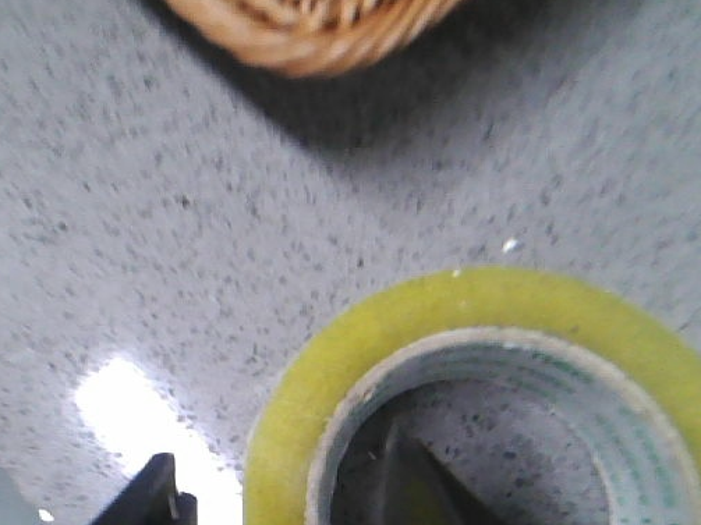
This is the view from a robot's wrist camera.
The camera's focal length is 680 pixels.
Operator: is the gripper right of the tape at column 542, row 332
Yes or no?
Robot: No
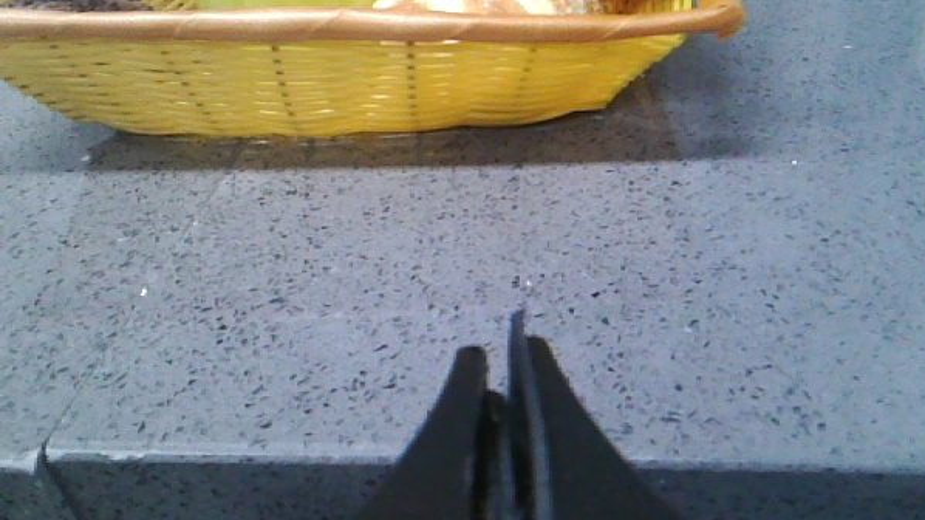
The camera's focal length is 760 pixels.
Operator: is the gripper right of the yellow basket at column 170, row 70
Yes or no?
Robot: Yes
